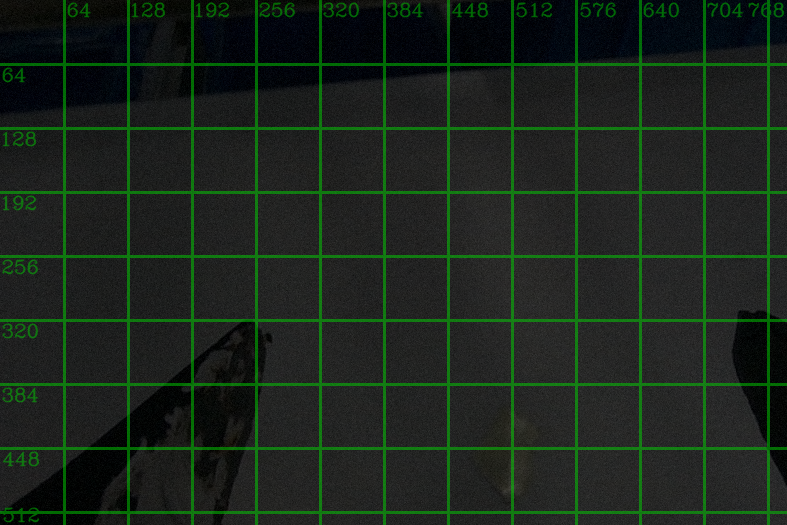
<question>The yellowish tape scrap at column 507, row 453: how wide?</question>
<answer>24 millimeters</answer>
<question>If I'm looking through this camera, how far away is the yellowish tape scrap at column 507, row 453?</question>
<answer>Roughly 241 millimeters from the viewpoint.</answer>
